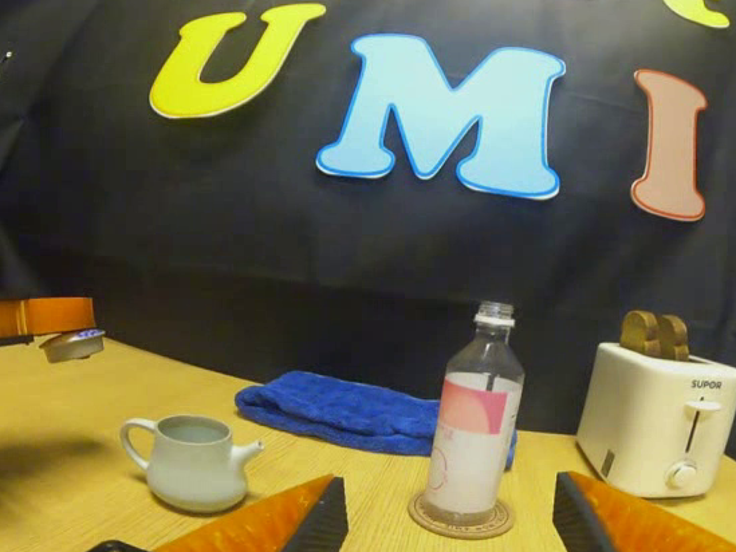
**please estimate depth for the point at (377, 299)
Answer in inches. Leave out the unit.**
23.2

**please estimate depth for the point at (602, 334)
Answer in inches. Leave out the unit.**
21.3

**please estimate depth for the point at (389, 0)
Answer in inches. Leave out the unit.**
25.0

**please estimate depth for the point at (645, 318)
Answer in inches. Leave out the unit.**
15.3

